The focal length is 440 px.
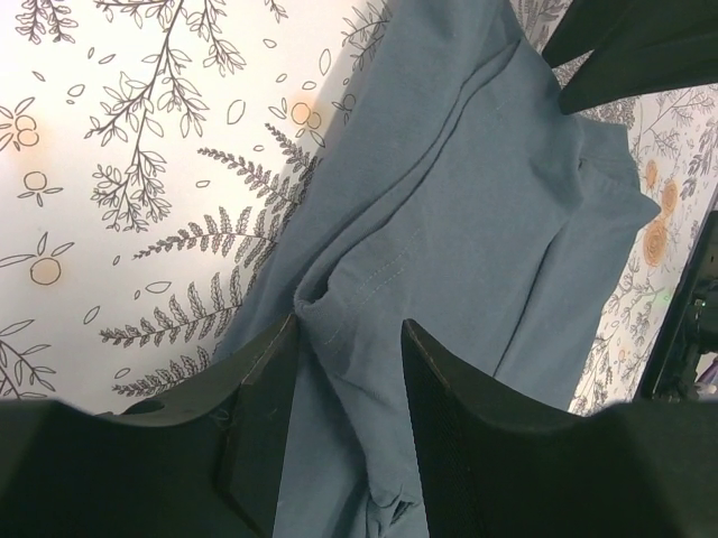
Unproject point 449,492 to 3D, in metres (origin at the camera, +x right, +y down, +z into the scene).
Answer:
(0.016, 0.036, 0.072)

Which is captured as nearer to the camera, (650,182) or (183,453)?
(183,453)

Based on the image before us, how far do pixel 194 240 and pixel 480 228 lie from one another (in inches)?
5.36

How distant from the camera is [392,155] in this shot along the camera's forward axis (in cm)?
16.7

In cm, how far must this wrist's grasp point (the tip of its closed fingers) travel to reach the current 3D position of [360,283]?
2.0

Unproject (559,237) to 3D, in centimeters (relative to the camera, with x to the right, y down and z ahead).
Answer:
(12.4, -2.1, 26.0)

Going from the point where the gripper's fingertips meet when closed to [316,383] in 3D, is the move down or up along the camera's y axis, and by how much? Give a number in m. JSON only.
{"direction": "down", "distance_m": 0.026}

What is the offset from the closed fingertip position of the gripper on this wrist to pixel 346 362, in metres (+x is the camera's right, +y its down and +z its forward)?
(0.000, 0.015, 0.013)

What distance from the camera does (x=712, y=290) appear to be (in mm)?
389

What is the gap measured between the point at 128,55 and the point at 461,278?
0.163 metres

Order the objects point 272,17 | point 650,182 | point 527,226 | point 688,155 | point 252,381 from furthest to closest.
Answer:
point 688,155
point 650,182
point 527,226
point 272,17
point 252,381

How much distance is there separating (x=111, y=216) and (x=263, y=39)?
3.35 inches

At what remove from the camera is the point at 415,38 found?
0.591 ft

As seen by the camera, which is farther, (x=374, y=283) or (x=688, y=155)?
(x=688, y=155)

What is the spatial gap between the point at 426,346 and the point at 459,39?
0.145 metres

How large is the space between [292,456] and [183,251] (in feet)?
0.302

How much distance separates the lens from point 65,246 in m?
0.137

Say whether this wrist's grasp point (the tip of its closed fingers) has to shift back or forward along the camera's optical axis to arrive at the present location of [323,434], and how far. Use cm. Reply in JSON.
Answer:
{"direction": "forward", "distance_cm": 3.4}

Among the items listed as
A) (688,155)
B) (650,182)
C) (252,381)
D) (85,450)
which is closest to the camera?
(85,450)

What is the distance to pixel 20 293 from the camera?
0.132 metres

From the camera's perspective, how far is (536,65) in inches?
8.74

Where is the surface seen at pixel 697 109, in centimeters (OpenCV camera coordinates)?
(29.4, -13.9, 36.9)

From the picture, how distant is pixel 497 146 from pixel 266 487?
7.37 inches

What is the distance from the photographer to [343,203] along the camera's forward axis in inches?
6.38

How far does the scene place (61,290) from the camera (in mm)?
137

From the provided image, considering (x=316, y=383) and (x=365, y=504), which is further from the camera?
(x=365, y=504)

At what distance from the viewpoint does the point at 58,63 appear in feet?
0.429
